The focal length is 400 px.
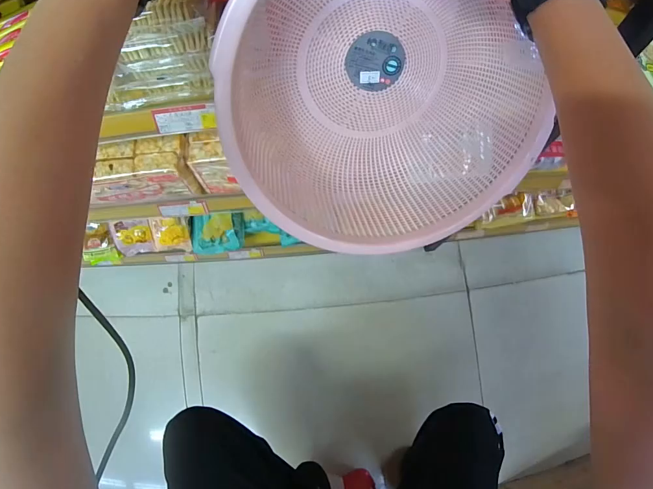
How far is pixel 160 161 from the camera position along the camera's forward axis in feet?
1.736

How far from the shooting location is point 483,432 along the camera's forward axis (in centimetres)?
61.1

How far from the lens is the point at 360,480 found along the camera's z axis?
0.893 metres

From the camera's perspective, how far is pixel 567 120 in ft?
0.621

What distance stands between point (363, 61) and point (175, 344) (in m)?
0.922

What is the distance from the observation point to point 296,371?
100.1 cm

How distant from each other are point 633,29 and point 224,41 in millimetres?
403

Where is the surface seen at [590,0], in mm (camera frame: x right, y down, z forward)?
(160, -148, 169)

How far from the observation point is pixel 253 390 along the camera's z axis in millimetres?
986

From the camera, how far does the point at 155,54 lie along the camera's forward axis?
325 millimetres

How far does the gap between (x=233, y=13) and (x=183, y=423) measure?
1.934 feet

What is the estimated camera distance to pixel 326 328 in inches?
40.98

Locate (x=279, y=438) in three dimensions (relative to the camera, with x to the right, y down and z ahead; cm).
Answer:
(-13.2, 51.2, 96.0)

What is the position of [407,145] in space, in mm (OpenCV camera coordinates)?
(87, -106, 412)

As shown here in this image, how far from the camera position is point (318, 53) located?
0.344 metres
